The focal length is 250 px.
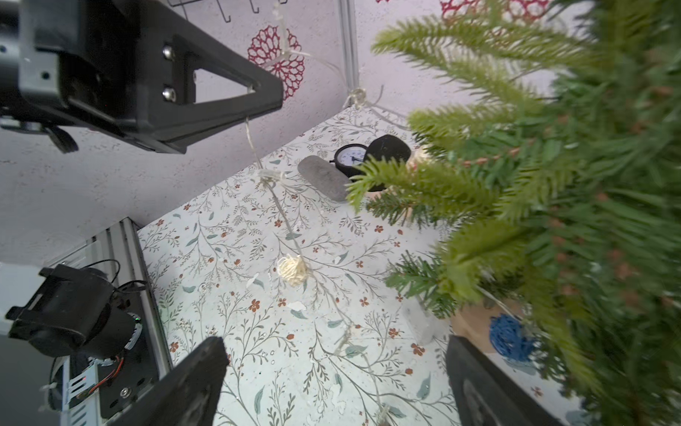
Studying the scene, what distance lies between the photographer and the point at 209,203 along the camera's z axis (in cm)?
59.5

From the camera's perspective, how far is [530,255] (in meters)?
0.123

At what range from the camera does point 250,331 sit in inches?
15.20

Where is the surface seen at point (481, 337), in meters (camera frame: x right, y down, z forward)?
(0.169, 0.140, 0.306)

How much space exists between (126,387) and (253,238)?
271mm

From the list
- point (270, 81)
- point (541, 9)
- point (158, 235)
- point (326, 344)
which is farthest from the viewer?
point (158, 235)

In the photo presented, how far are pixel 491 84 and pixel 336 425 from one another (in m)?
0.356

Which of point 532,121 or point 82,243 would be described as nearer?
point 532,121

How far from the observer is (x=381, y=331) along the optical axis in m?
0.360

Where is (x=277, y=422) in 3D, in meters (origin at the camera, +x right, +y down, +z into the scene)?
(-0.078, 0.240, 0.309)

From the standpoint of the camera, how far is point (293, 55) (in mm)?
688

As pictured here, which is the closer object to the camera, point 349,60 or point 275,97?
point 275,97

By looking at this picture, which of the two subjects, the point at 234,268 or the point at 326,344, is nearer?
the point at 326,344

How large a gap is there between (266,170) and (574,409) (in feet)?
2.119

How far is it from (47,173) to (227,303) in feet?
1.469

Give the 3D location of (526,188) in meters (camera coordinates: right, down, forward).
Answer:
(0.093, -0.012, 0.126)

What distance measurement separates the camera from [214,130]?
14.4 cm

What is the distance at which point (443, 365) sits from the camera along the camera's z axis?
1.063 feet

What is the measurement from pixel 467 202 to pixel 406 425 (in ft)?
0.918

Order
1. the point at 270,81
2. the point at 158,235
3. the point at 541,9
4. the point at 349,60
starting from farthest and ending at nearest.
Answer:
the point at 349,60 → the point at 158,235 → the point at 541,9 → the point at 270,81

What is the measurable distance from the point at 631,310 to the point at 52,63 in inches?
9.47

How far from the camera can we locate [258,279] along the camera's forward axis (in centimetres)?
44.4

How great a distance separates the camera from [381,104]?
81.3 centimetres
